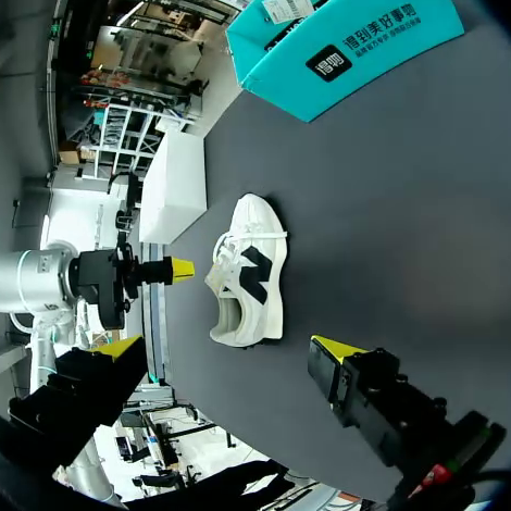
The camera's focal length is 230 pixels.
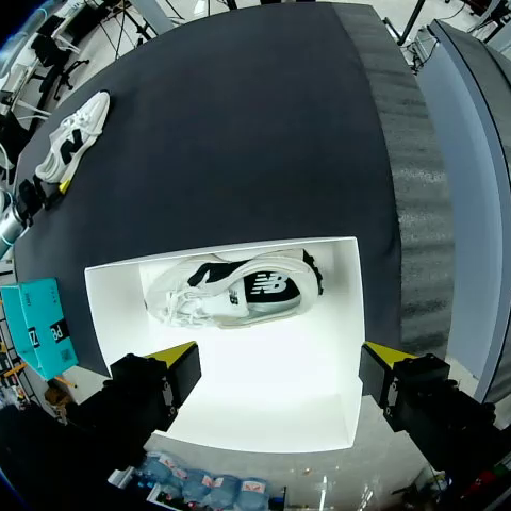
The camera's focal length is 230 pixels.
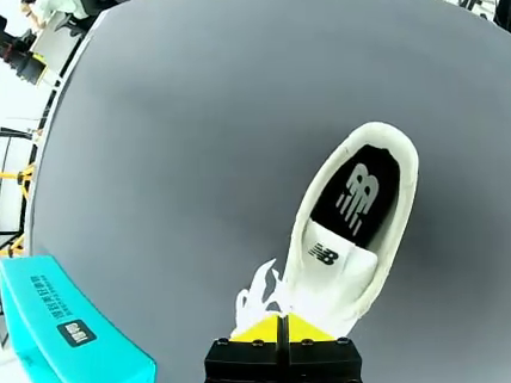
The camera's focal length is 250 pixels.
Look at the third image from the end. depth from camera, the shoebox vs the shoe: closer
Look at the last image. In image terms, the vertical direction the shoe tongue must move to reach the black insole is up.
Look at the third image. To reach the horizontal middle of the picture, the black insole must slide left.
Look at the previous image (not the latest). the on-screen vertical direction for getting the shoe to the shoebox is down
